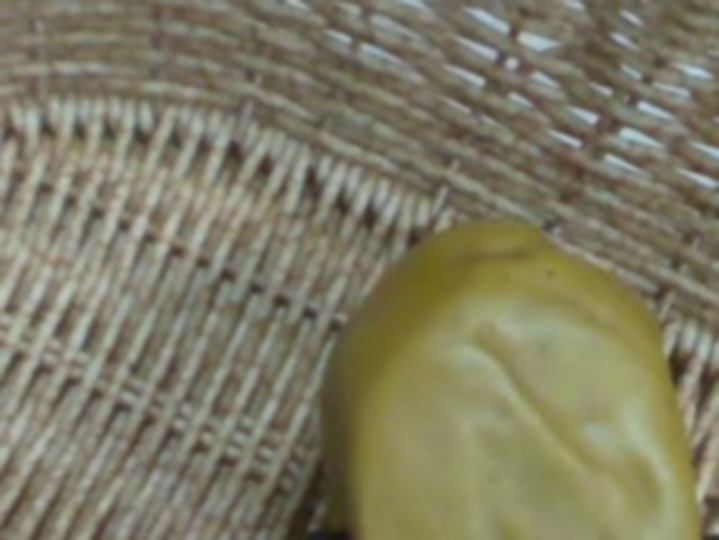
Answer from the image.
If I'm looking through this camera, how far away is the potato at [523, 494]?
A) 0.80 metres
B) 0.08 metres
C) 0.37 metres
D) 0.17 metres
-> D
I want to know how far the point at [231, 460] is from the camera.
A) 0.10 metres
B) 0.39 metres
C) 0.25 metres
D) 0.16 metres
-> C
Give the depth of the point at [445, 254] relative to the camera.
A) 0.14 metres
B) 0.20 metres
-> B
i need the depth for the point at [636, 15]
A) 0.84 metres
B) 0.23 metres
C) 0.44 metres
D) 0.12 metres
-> B
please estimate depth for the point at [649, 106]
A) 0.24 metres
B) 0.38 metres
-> A
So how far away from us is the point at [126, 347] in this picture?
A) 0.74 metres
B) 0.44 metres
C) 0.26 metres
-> C
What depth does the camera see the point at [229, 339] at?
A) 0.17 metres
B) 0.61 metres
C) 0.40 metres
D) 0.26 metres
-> D
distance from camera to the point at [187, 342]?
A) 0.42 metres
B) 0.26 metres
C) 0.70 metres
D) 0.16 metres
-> B
